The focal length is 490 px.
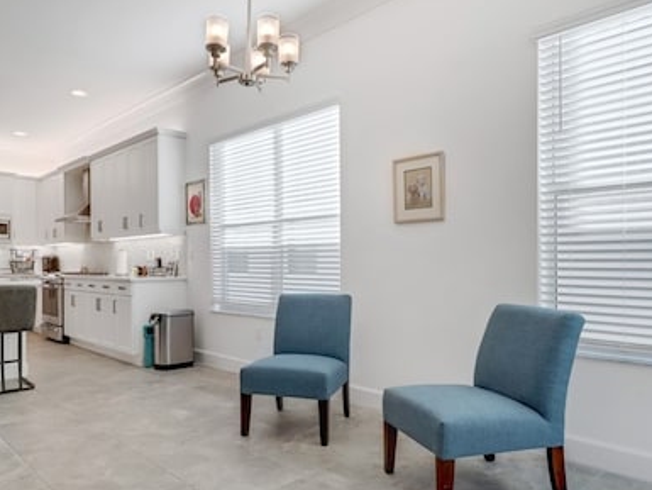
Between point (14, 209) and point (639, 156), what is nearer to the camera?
point (639, 156)

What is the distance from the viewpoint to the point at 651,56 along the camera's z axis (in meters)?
2.75

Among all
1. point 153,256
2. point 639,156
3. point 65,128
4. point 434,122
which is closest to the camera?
point 639,156

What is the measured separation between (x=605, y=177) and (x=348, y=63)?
6.98 ft

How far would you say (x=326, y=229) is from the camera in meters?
4.26

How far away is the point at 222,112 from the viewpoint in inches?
208

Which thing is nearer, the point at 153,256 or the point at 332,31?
the point at 332,31

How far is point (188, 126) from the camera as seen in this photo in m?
5.75

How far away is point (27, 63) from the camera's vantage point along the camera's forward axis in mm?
4984

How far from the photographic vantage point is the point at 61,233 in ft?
25.4

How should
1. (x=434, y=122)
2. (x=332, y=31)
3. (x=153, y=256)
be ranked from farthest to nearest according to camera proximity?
(x=153, y=256) → (x=332, y=31) → (x=434, y=122)

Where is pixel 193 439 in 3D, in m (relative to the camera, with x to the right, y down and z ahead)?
(-0.86, 1.26, 3.02)

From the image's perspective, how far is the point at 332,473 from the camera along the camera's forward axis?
2553 mm

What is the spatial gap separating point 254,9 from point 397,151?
1.74 m

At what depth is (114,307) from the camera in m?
5.62

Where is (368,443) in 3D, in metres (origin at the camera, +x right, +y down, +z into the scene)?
(0.26, 1.26, 3.02)

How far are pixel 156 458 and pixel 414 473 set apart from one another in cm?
147

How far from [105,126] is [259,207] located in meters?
3.83

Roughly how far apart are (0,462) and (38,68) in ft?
13.6

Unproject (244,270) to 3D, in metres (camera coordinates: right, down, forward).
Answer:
(-0.84, 0.27, 4.97)

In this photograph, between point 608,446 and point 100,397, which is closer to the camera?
point 608,446

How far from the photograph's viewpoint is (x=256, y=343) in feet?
15.5

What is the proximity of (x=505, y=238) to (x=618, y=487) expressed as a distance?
1466 millimetres
